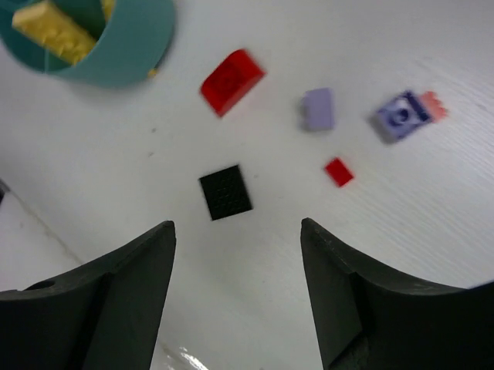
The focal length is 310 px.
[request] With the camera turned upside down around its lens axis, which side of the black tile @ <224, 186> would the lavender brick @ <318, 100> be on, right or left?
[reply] left
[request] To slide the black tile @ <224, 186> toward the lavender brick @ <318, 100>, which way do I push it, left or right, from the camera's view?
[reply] right
